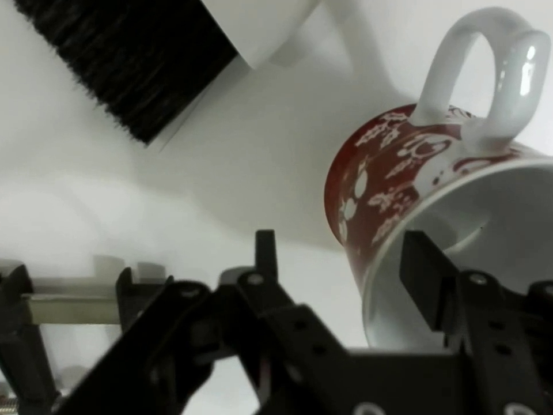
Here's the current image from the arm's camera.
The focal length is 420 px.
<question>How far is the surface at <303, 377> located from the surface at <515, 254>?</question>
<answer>About 166 millimetres.</answer>
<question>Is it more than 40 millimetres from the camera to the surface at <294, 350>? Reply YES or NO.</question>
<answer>YES.</answer>
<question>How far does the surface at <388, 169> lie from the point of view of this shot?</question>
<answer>About 161 millimetres.</answer>
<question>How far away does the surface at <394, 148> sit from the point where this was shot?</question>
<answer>About 170 millimetres.</answer>
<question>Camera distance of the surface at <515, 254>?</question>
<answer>About 205 millimetres.</answer>
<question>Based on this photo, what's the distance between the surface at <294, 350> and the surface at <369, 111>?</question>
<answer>About 146 millimetres.</answer>
